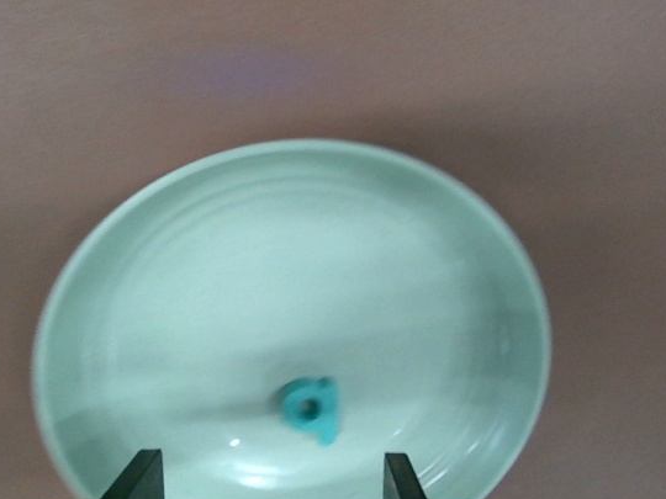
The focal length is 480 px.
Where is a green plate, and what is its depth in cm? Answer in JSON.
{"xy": [158, 283], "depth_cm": 18.4}
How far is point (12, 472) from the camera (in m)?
0.217
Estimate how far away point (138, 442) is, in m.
0.209
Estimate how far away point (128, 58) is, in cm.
15.8
